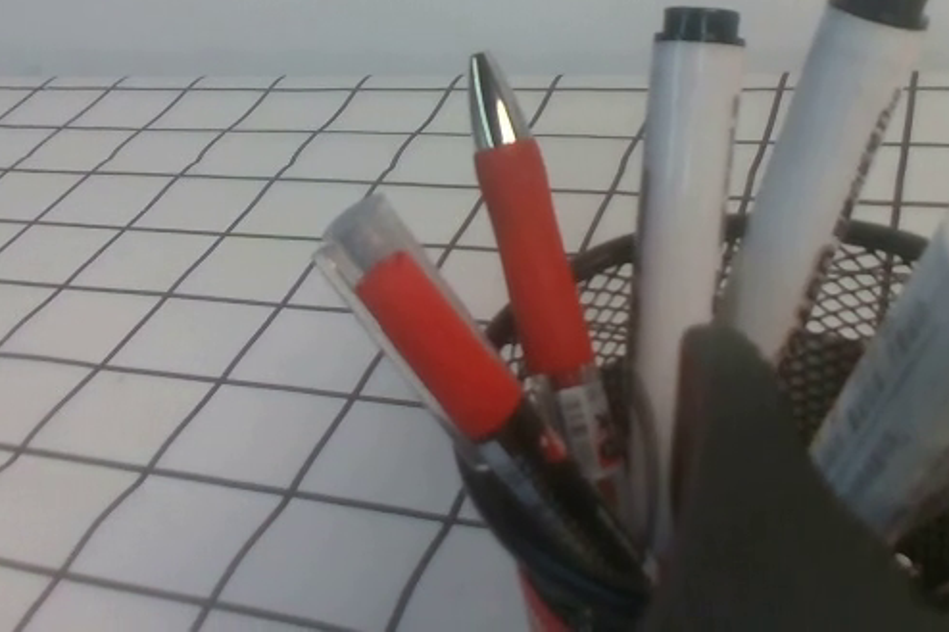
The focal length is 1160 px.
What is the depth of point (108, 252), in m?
0.448
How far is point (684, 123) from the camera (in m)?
0.188
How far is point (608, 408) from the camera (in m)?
0.193
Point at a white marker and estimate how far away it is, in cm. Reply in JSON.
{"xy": [869, 35], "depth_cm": 17.2}
